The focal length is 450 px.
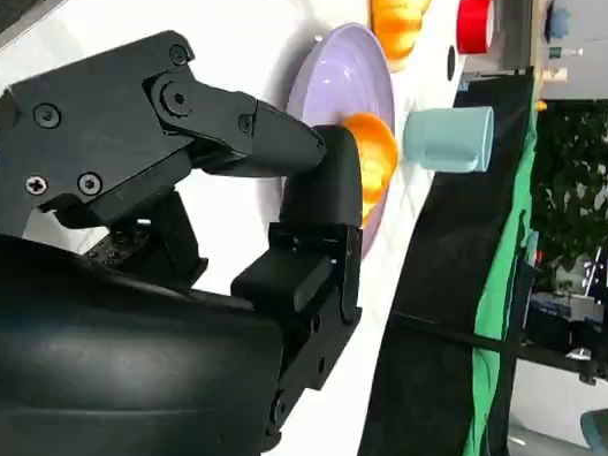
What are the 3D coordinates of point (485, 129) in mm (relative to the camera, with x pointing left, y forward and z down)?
(-207, 522, -113)

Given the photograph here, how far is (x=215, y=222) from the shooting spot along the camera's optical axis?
0.262 metres

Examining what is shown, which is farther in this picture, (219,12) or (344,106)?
(344,106)

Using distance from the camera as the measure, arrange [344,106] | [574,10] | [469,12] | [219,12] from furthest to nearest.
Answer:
[574,10]
[469,12]
[344,106]
[219,12]

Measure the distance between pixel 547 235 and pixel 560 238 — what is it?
106 millimetres

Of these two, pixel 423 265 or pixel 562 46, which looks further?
pixel 562 46

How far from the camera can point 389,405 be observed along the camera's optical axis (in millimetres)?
873

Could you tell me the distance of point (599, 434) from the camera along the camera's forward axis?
124.6 cm

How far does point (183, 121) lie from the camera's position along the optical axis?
0.279ft

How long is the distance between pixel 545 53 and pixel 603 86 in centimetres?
45.4

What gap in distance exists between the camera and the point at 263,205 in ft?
0.992

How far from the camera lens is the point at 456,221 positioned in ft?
3.339

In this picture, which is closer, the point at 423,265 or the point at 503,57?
the point at 423,265

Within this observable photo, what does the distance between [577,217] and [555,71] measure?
236.5cm

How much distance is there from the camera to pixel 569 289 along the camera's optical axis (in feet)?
15.552

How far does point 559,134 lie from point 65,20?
173.44 inches

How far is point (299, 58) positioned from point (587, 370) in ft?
2.458

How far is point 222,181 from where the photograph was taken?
264 mm

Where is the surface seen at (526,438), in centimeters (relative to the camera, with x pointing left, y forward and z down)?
(-73.3, 150.0, 69.4)

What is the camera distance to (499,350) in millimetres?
848

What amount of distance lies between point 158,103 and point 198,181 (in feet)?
0.545

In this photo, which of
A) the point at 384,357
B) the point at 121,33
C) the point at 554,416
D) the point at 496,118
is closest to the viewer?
the point at 121,33

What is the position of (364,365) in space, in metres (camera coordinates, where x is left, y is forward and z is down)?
(-0.072, 0.547, 0.166)
